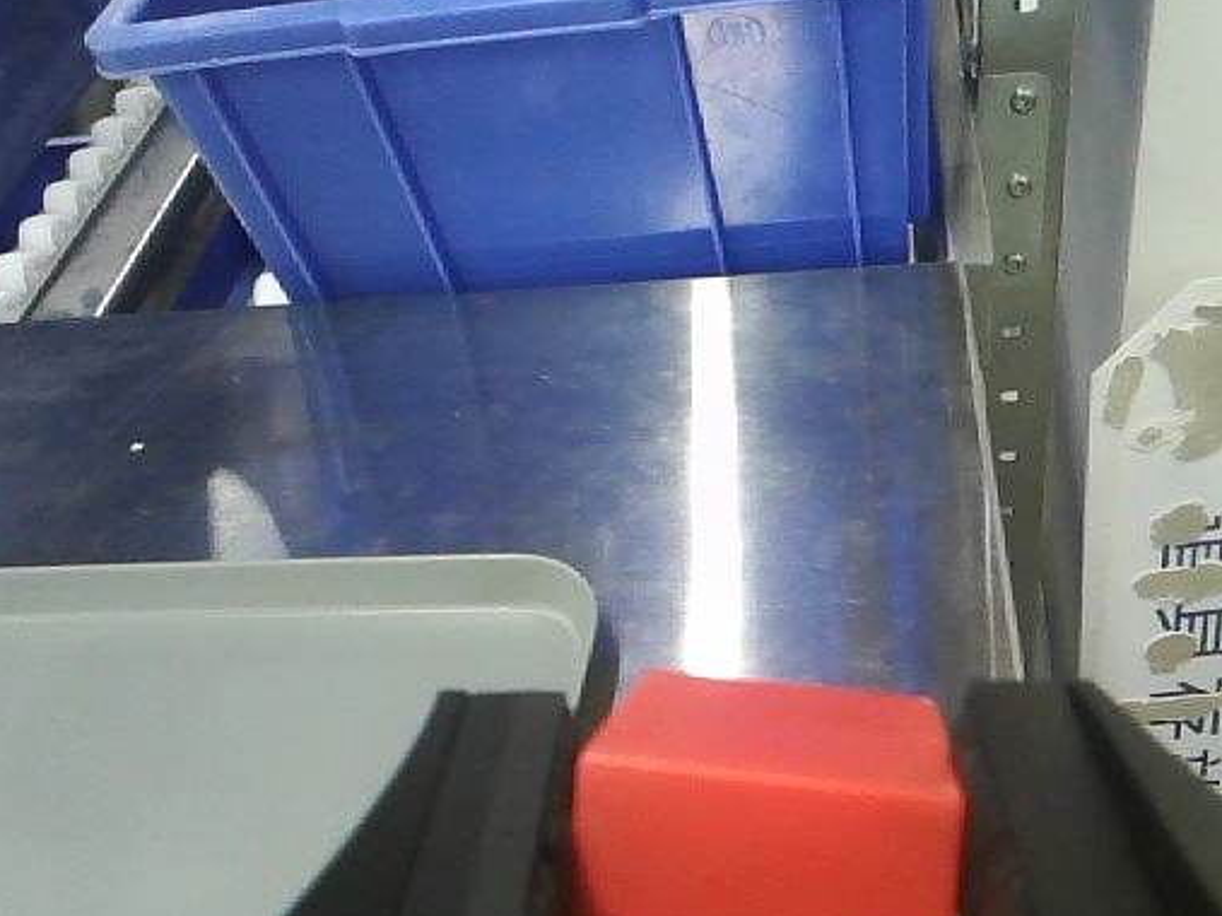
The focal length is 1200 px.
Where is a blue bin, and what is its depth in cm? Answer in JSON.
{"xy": [680, 87], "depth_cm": 48.9}
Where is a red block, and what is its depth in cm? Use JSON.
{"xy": [767, 828], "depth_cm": 10.2}
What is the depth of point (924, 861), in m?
0.102
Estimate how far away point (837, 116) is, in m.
0.499
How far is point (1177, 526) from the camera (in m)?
0.891
